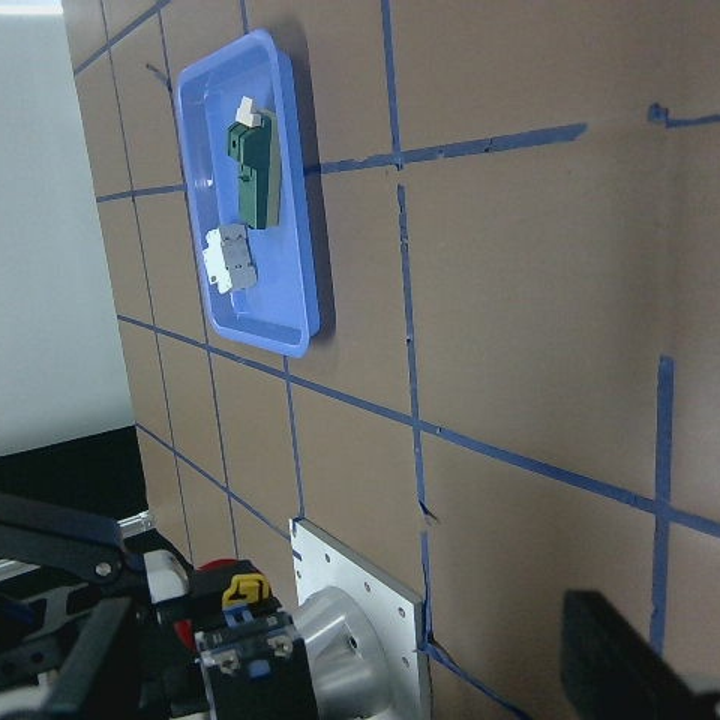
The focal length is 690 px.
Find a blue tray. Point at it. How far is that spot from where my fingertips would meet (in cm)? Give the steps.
Where the fingertips would meet: pixel (347, 616), depth ≈ 16.0 cm
Blue tray: pixel (270, 315), depth ≈ 84.6 cm
Forward = object depth − fingertip depth = 84.6 − 16.0 = 68.6 cm
Right of the fingertips ≈ -4.8 cm
Down from the fingertips ≈ -10.9 cm
Total distance = √(forward² + right² + down²) = √(68.6² + (-4.8)² + (-10.9)²) = 69.6 cm
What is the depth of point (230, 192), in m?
0.866
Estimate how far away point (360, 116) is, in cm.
61.1
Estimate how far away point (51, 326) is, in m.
1.798
